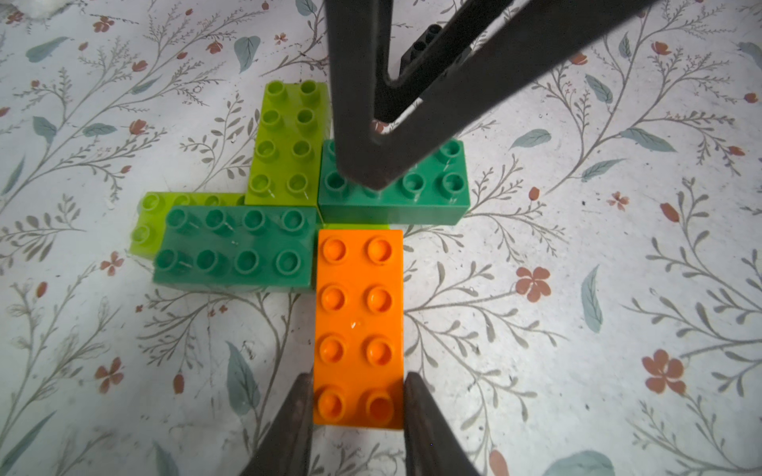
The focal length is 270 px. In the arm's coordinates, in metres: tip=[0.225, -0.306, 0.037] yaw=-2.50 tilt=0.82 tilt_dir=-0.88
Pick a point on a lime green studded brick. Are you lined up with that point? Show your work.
Lime green studded brick: pixel (295, 121)
Where the gripper would land if it went straight down: (362, 385)
Error right in the picture ≈ -0.029 m
Error up in the picture ≈ 0.099 m
Picture right, in the arm's axes = (cos(yaw), sin(yaw)) = (cos(-2.50), sin(-2.50)) = (-0.801, -0.598)
Picture up, in the arm's axes = (-sin(yaw), cos(yaw)) = (0.598, -0.801)
Move = error right × picture right + error up × picture up = -0.029 × (-0.801, -0.598) + 0.099 × (0.598, -0.801) = (0.082, -0.062) m
Goal = tip + move = (0.225, -0.306) + (0.082, -0.062) = (0.307, -0.368) m
Distance to move = √(0.082² + (-0.062)²) = 0.103 m
Lined up (within 0.02 m)? 0.103 ≥ 0.02, so no
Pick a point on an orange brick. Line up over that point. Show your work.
Orange brick: pixel (358, 319)
Where the gripper would land if it went straight down: (362, 385)
Error right in the picture ≈ -0.001 m
Error up in the picture ≈ 0.021 m
Picture right, in the arm's axes = (cos(yaw), sin(yaw)) = (cos(-2.50), sin(-2.50)) = (-0.801, -0.598)
Picture up, in the arm's axes = (-sin(yaw), cos(yaw)) = (0.598, -0.801)
Move = error right × picture right + error up × picture up = -0.001 × (-0.801, -0.598) + 0.021 × (0.598, -0.801) = (0.013, -0.016) m
Goal = tip + move = (0.225, -0.306) + (0.013, -0.016) = (0.238, -0.322) m
Distance to move = √(0.013² + (-0.016)²) = 0.021 m
Lined up before moving (within 0.02 m)? 0.021 ≥ 0.02, so no
